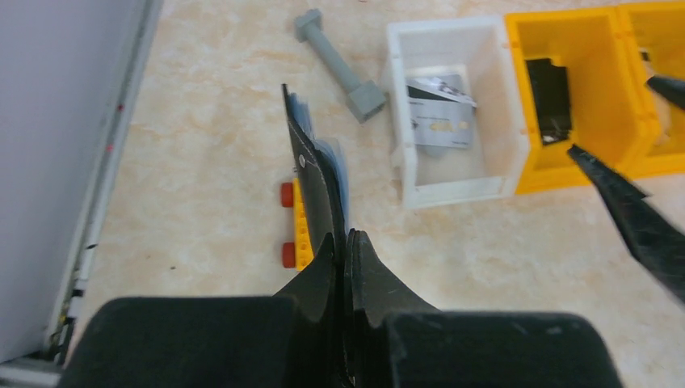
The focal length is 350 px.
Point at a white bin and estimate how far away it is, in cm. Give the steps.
Position in the image: (436, 48)
Edge pixels: (393, 117), (519, 101)
Size in the image = √((519 − 393)² + (117 − 101)²) = 127 px
Physical size ≈ 12.3 cm
Depth = focal length × physical size / size in the image = 350 × 12.3 / 127 = 33.9 cm
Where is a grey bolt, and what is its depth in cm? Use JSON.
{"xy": [364, 96], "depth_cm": 37.6}
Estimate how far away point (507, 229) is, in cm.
39.5
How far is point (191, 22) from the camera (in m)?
0.415
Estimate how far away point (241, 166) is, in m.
0.392
